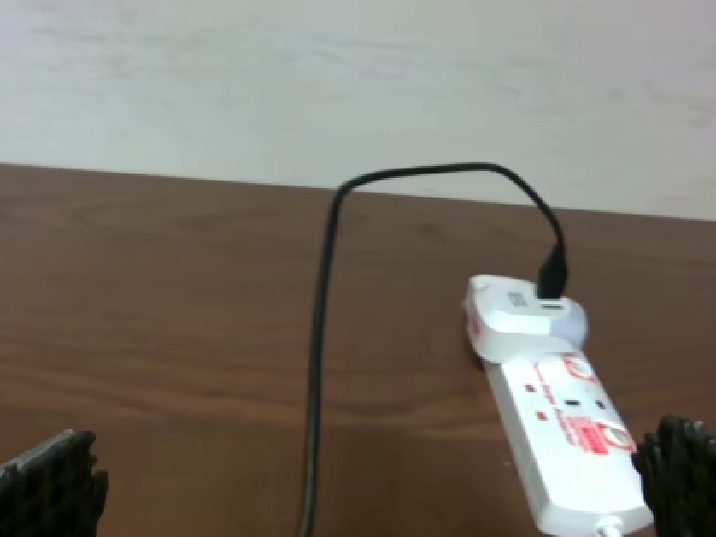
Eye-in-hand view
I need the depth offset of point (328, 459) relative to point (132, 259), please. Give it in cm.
Roughly -16.2 centimetres
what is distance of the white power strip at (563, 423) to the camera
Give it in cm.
Roughly 30.5 centimetres
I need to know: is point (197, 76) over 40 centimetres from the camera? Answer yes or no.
Yes
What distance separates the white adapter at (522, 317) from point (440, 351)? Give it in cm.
Roughly 7.2 centimetres
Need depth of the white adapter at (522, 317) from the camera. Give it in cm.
Roughly 33.5 centimetres
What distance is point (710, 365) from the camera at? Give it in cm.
Roughly 39.8 centimetres
